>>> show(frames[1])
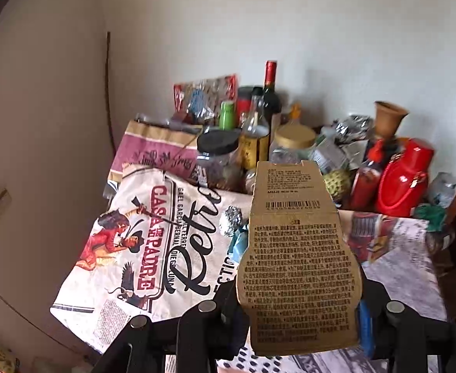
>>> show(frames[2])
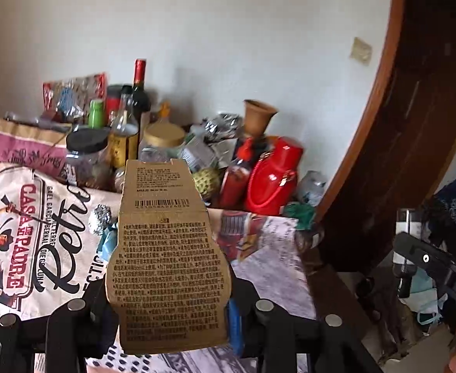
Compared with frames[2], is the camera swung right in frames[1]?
no
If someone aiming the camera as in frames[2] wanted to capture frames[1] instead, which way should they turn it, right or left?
left
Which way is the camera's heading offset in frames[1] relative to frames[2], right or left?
left
